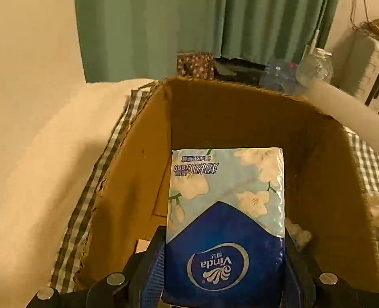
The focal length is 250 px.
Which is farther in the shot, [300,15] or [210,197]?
[300,15]

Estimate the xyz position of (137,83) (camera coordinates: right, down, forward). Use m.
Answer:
(-0.116, -0.154, 0.516)

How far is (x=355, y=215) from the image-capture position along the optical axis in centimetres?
18.2

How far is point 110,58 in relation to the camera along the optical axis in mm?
663

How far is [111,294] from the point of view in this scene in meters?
0.065

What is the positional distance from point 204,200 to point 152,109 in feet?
0.581

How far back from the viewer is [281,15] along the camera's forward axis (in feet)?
5.219

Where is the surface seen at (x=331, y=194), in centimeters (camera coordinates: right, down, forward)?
(15.3, 4.3, 23.3)

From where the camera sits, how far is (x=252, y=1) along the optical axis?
62.23 inches

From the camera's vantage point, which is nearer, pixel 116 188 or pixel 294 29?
pixel 116 188

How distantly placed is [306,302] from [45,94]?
1.590 feet

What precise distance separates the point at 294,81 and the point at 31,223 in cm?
153.8

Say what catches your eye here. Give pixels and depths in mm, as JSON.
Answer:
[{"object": "open brown cardboard box", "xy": [127, 176], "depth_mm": 217}]

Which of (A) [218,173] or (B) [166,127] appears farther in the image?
(B) [166,127]

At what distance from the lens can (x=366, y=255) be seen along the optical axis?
14.9 cm

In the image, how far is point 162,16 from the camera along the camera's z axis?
88.6 centimetres

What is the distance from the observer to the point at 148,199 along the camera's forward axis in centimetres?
28.7

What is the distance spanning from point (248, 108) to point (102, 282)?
254 mm
